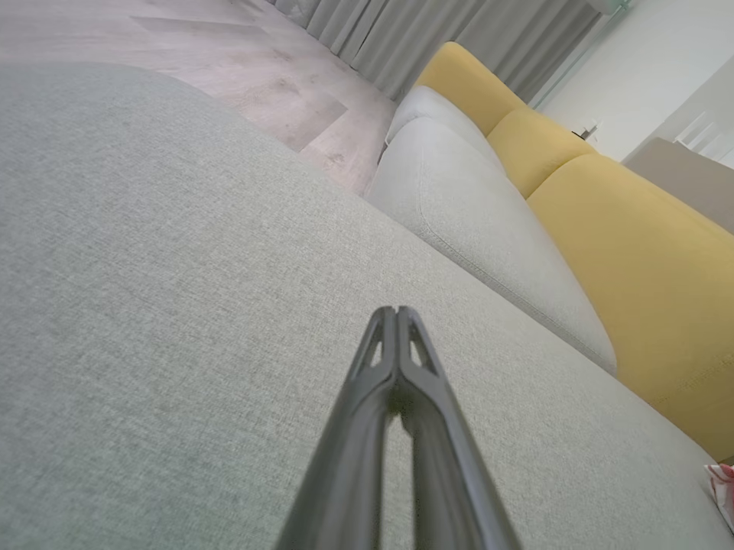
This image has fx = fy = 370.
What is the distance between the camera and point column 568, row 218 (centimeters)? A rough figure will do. around 125 cm
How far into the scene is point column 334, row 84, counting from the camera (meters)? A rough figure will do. around 2.43 m
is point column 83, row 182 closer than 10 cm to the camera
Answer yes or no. no
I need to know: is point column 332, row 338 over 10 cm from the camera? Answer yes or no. yes
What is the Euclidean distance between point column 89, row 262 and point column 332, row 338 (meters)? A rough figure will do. around 0.12 m
